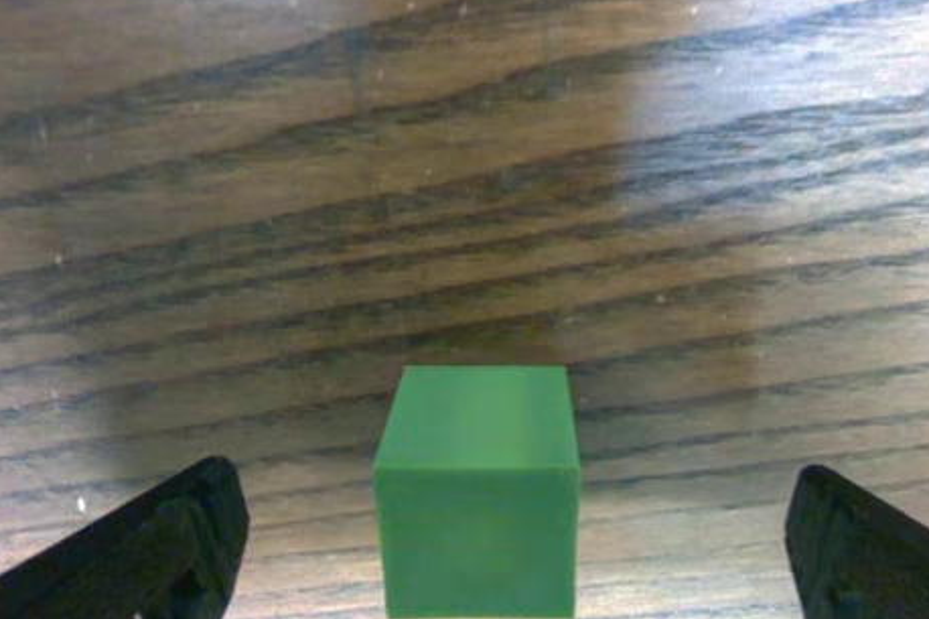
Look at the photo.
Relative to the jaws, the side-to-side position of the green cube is 0.4 cm to the left.
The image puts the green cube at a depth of 8.1 cm.
